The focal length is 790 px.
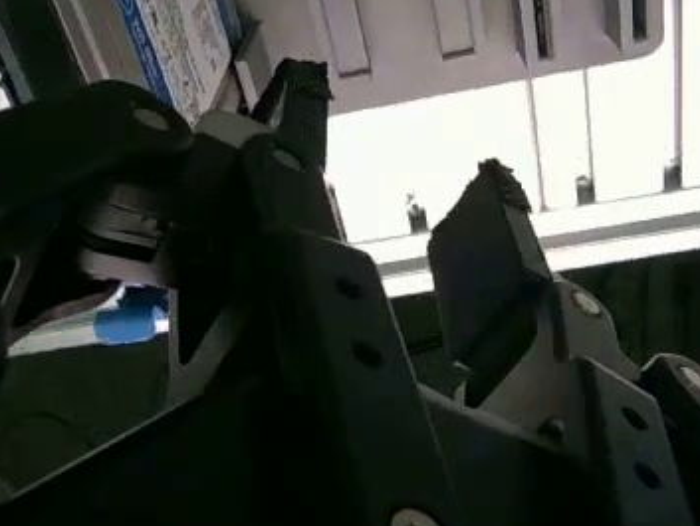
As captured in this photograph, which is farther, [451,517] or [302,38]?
[302,38]

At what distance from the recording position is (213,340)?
0.319 ft

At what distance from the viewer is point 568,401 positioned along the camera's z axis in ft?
0.33

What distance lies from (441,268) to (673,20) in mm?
226

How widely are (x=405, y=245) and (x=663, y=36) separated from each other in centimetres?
15.3

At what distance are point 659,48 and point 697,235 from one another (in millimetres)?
118

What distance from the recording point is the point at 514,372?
121 millimetres

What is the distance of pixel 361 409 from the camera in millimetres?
74

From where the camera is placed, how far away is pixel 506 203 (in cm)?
14.4

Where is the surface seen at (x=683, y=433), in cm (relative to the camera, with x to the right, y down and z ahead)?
(4.6, 2.4, 11.1)

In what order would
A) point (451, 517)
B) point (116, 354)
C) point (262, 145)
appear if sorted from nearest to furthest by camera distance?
point (451, 517) → point (262, 145) → point (116, 354)

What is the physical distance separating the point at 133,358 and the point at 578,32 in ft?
4.56

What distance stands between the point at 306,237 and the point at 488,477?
3.3 centimetres

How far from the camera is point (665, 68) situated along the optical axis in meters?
0.33

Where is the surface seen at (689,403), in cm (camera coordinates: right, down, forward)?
(4.8, 2.0, 11.3)

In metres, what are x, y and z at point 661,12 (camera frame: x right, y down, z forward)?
(0.117, -0.094, 0.289)

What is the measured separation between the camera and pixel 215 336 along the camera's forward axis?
9.7 centimetres

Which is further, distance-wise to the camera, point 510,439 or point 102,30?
point 102,30

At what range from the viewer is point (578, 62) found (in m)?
0.32

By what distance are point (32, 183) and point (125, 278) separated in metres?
0.02

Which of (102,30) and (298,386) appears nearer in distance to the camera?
(298,386)

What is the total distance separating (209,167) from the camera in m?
0.11

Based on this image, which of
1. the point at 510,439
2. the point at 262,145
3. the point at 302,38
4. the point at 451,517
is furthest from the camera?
the point at 302,38
